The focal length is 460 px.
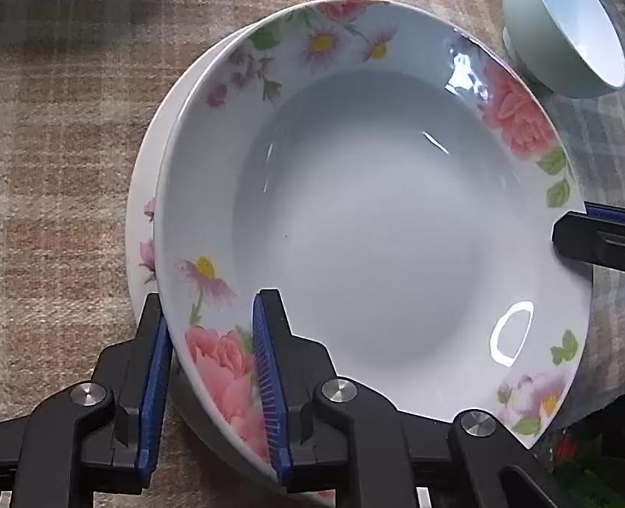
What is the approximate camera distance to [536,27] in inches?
9.02

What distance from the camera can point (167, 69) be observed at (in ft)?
0.573

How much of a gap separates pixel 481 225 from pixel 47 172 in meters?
0.177

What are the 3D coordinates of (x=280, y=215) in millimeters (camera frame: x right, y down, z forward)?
(-11, -13, 153)

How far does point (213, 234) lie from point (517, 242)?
0.134m

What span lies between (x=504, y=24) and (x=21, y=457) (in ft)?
1.163

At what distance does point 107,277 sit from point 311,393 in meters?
0.100

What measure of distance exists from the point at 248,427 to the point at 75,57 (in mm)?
155

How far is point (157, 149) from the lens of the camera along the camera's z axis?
12.9 cm

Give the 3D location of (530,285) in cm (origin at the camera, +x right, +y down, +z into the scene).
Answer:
(9.7, 1.6, 18.6)

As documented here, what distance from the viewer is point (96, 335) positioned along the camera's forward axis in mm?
148

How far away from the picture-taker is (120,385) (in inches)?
3.24

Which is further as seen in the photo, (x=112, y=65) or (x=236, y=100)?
(x=112, y=65)

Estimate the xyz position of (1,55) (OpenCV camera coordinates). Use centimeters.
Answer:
(-12.5, -8.0, 14.3)

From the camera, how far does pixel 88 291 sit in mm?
149

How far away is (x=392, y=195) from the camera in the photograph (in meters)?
0.174

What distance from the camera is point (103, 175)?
0.157 metres

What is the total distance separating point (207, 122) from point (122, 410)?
3.31 inches

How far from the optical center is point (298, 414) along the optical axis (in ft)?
0.267

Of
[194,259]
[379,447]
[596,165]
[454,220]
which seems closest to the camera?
[379,447]

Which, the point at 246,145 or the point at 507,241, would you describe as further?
the point at 507,241

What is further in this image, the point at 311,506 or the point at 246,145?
the point at 311,506

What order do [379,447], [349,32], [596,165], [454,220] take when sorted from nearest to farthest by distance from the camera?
[379,447], [349,32], [454,220], [596,165]
